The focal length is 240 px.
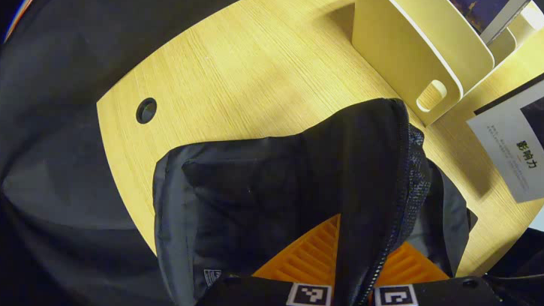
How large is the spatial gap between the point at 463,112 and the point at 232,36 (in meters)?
0.47

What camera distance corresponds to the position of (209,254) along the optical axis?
310 millimetres

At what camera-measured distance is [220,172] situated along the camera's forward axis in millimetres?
336

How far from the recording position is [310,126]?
1.182 feet

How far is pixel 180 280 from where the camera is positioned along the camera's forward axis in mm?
310

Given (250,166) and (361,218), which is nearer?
(361,218)

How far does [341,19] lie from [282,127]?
0.27 m

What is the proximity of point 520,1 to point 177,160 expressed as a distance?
1.702 feet

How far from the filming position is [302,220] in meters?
0.30

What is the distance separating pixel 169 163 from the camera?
13.90 inches

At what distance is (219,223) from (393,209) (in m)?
0.28

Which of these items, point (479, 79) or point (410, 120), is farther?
point (410, 120)

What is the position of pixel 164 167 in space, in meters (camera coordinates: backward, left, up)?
(-0.359, 0.175, -0.030)

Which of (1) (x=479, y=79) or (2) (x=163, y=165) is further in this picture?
(2) (x=163, y=165)

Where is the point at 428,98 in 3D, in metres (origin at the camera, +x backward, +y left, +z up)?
(-0.319, -0.249, 0.099)

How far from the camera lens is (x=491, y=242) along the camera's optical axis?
0.843 ft

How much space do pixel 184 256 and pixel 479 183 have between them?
487mm

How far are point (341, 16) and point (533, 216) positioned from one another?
0.61 metres

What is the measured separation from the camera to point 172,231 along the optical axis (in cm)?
32.9

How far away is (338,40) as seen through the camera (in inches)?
14.83

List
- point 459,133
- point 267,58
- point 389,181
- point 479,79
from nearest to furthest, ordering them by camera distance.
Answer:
1. point 389,181
2. point 479,79
3. point 459,133
4. point 267,58

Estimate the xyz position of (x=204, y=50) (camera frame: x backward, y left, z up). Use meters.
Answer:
(-0.441, 0.153, 0.225)

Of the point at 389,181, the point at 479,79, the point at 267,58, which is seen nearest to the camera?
the point at 389,181
